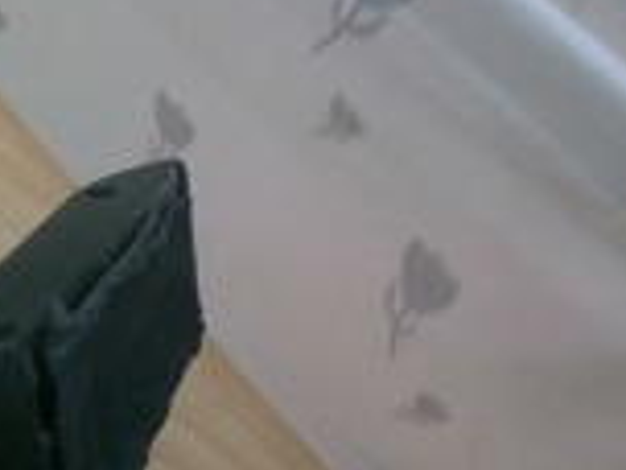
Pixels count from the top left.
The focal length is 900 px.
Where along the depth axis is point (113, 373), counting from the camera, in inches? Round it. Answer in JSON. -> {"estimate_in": 3}
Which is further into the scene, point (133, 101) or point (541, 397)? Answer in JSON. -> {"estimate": "point (133, 101)"}
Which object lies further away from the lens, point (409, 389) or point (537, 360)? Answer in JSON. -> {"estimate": "point (409, 389)"}
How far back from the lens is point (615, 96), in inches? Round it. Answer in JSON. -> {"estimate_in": 6}
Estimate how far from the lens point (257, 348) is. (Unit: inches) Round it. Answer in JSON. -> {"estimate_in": 12}
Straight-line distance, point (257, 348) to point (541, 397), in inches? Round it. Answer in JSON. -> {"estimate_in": 4}
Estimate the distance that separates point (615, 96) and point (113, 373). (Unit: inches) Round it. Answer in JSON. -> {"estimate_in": 4}
